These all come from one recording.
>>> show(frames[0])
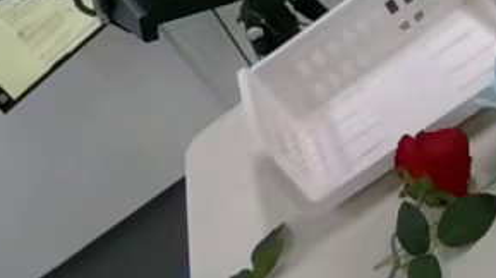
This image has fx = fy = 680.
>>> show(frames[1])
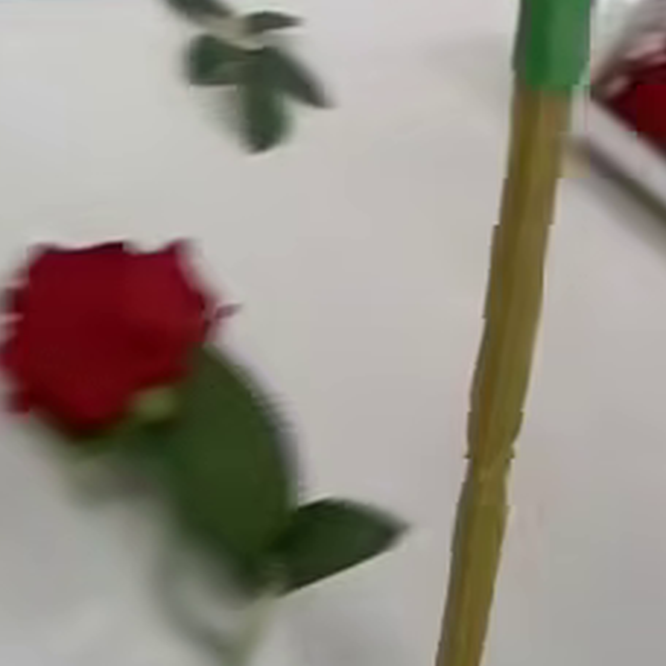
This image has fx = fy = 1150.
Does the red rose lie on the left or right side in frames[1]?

Left

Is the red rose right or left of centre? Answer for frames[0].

Right

